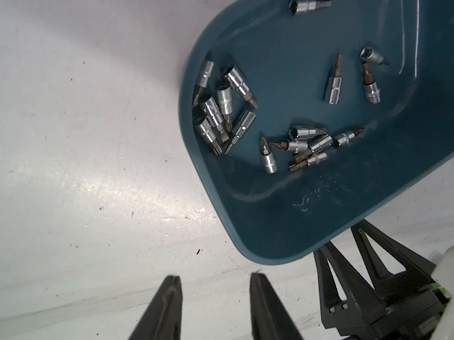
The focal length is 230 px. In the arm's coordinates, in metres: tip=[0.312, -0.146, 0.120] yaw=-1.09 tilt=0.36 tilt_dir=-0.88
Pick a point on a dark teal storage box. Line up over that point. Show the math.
Dark teal storage box: at (441, 8)
Where the gripper would land: (156, 167)
Error right in the picture ≈ 0.234 m
Error up in the picture ≈ 0.110 m
Picture right, in the arm's axes = (cos(yaw), sin(yaw)) = (cos(-1.09), sin(-1.09)) = (0.462, -0.887)
Picture up, in the arm's axes = (-sin(yaw), cos(yaw)) = (0.887, 0.462)
Move = error right × picture right + error up × picture up = 0.234 × (0.462, -0.887) + 0.110 × (0.887, 0.462) = (0.206, -0.157) m
Goal = tip + move = (0.312, -0.146) + (0.206, -0.157) = (0.518, -0.303) m
Length of the move = √(0.206² + (-0.157)²) = 0.259 m
Lined up to begin with (within 0.02 m)? 0.259 ≥ 0.02, so no
